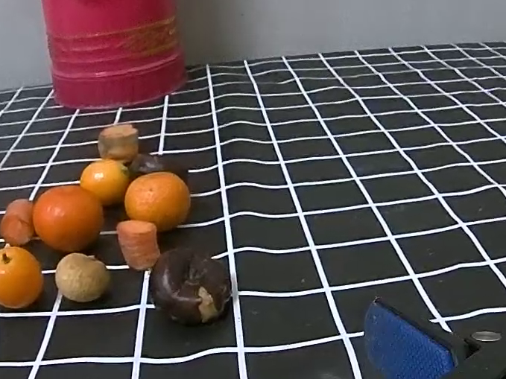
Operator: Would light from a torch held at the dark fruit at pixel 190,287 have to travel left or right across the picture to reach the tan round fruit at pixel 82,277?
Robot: Left
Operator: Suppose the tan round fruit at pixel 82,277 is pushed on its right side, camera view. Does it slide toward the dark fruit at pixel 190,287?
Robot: No
